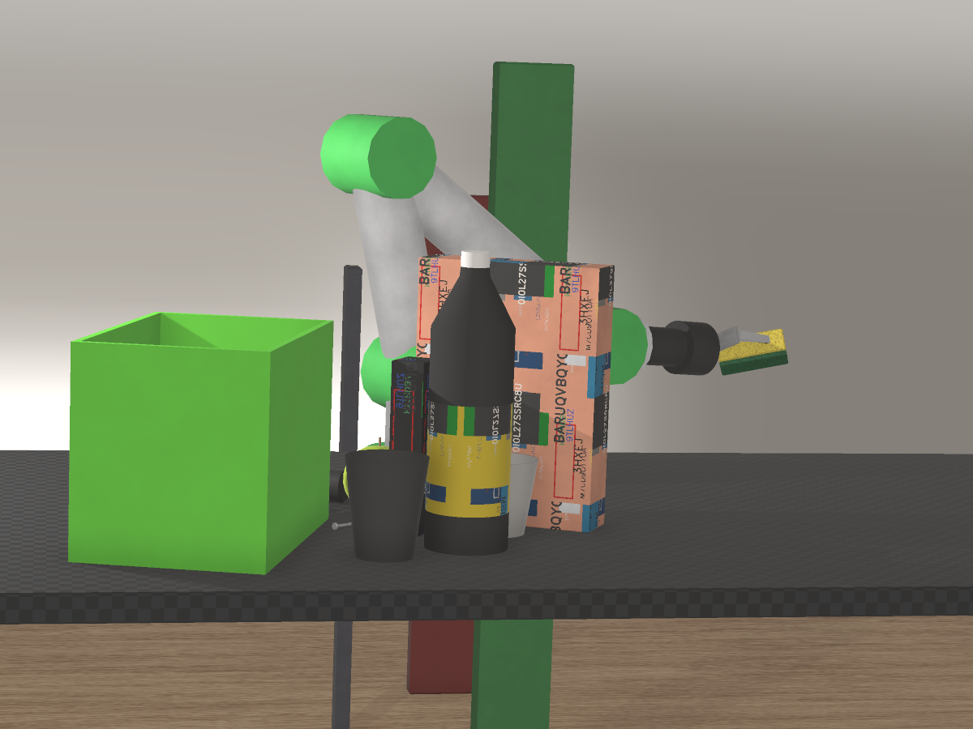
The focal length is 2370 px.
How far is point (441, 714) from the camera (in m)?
5.157
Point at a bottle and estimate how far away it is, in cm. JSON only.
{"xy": [470, 416], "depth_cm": 241.8}
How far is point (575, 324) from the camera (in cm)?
255.6
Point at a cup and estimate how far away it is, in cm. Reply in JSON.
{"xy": [385, 502], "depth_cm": 237.3}
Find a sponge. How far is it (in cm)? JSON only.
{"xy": [754, 354], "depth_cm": 315.8}
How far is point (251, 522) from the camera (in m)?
2.309
